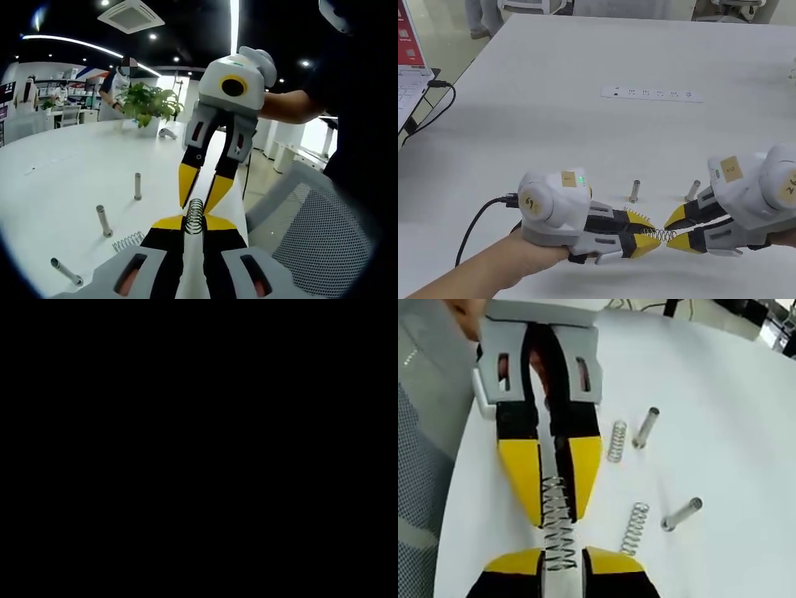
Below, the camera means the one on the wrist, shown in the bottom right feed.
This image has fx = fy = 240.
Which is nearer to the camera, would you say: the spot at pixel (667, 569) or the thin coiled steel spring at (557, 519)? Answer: thin coiled steel spring at (557, 519)
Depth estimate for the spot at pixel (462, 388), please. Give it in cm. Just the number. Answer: 27.8
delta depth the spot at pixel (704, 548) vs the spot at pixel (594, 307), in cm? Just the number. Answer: 9.4
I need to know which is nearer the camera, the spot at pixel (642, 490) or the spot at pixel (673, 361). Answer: spot at pixel (642, 490)
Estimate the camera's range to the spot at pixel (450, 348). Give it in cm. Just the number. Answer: 25.7
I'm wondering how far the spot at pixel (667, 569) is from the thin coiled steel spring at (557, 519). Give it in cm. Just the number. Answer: 14.3
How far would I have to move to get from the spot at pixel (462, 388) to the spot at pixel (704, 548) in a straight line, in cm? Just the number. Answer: 35.3
